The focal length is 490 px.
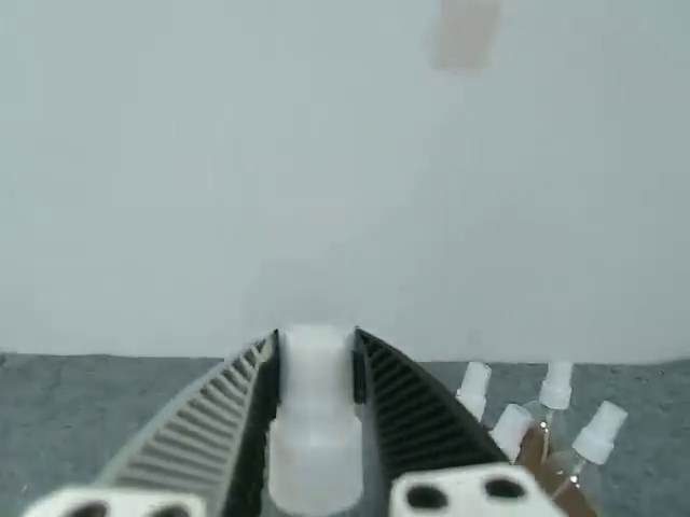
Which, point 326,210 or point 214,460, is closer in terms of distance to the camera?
point 214,460

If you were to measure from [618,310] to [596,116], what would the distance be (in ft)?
0.828

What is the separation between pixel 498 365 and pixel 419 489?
56.0cm

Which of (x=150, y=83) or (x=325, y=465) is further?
(x=150, y=83)

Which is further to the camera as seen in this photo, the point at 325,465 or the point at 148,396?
the point at 148,396

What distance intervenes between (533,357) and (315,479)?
542 millimetres

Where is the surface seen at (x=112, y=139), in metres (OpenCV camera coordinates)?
(-0.196, -0.104, 0.414)

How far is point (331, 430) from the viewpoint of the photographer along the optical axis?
12.7cm

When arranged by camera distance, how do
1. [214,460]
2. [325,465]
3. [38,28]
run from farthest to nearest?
[38,28] → [325,465] → [214,460]

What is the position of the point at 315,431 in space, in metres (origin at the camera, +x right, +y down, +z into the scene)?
(-0.007, 0.044, 0.126)

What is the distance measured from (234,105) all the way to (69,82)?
0.125 metres

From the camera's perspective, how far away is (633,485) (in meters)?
0.451

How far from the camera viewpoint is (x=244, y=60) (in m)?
0.385

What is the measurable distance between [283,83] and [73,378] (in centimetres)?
32.6

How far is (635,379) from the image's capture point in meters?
0.594

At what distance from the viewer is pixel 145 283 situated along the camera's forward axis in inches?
19.77

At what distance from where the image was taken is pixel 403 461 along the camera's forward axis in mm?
78

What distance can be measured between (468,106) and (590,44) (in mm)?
110

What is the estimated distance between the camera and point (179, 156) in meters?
0.434

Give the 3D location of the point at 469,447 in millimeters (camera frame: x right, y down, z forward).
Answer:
(21, 30, 80)

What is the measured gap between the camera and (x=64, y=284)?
486 mm

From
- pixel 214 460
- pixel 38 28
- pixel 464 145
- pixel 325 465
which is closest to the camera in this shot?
pixel 214 460

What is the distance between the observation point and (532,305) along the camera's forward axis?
0.566 metres
